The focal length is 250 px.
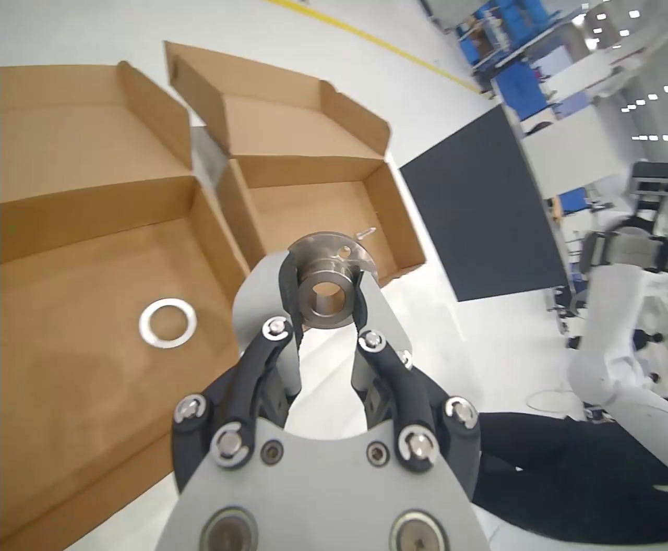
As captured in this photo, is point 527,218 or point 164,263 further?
point 527,218

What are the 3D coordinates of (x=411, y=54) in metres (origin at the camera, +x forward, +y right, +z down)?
(3.036, 1.103, -2.889)

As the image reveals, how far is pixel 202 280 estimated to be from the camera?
0.28 meters

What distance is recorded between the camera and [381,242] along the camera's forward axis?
508 millimetres

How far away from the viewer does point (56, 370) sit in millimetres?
193

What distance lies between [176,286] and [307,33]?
2400 millimetres

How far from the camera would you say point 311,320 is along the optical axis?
0.454 ft

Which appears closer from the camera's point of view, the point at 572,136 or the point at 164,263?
the point at 164,263

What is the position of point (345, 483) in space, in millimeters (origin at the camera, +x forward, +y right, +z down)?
(53, 4, 45)

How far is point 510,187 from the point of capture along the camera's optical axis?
93.7 centimetres

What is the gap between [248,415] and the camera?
2.57 inches

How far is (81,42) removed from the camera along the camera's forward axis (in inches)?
32.54

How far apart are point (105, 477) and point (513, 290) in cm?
134.4

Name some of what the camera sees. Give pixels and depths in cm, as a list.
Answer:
- metal flanged bushing (324, 299): 14.7 cm

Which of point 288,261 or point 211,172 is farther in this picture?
point 211,172

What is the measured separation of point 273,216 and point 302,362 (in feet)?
0.70

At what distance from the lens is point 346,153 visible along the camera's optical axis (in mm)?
405

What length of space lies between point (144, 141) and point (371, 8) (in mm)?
3829
